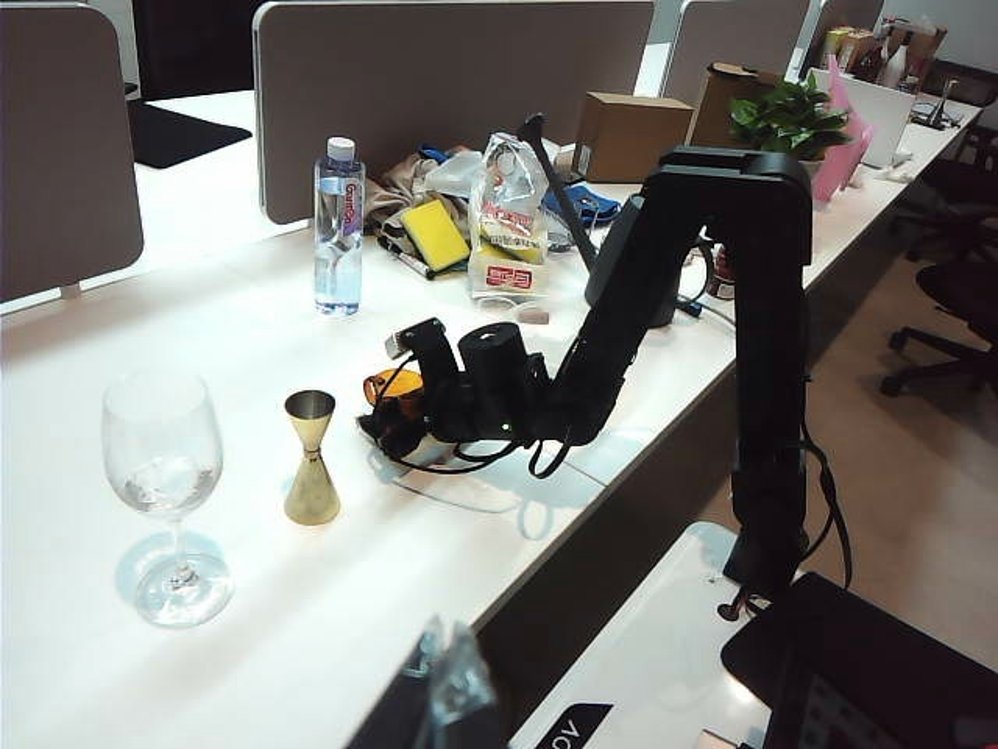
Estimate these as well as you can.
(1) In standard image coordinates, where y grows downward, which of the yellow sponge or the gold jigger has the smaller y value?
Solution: The yellow sponge
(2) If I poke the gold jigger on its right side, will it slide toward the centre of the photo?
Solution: No
